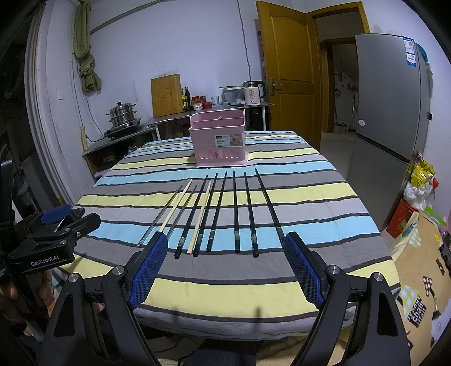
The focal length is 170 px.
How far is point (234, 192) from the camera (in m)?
0.360
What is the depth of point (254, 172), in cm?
41.5
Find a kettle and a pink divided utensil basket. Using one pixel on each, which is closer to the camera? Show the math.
Kettle: pixel (252, 97), depth: about 143.3 cm
Pink divided utensil basket: pixel (216, 132), depth: about 42.4 cm
Comparison: 42.4 < 143.3
Closer to the camera: pink divided utensil basket
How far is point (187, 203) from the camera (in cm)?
34.6
